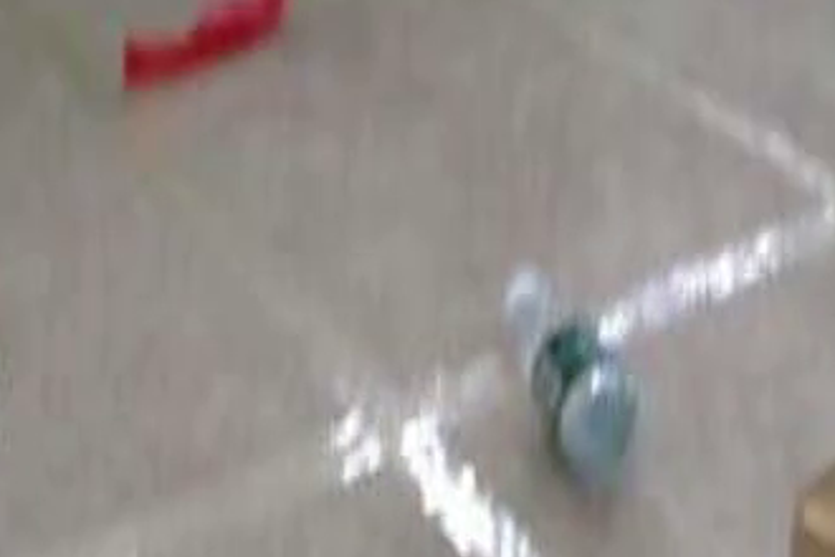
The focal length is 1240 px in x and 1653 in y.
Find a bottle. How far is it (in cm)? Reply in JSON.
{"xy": [585, 393], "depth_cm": 83.7}
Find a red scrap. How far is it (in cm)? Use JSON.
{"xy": [241, 13], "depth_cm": 126.3}
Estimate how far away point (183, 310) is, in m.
0.945
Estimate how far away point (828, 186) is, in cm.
113.7
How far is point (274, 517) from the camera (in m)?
0.801
